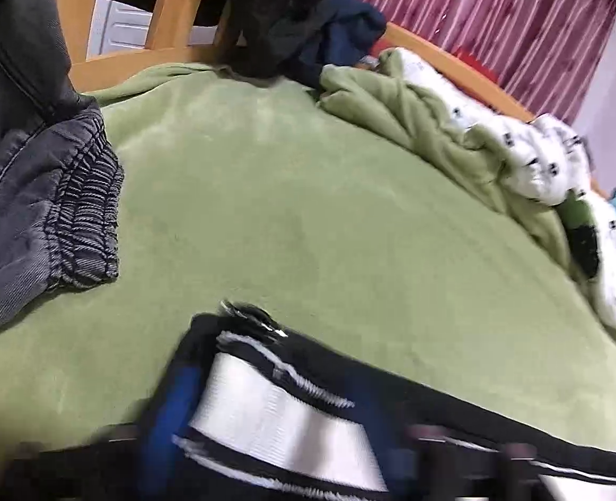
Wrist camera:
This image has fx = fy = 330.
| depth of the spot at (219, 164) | 11.5 in |
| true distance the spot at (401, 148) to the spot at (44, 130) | 22.7 in |
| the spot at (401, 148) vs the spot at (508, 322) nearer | The spot at (508, 322) |
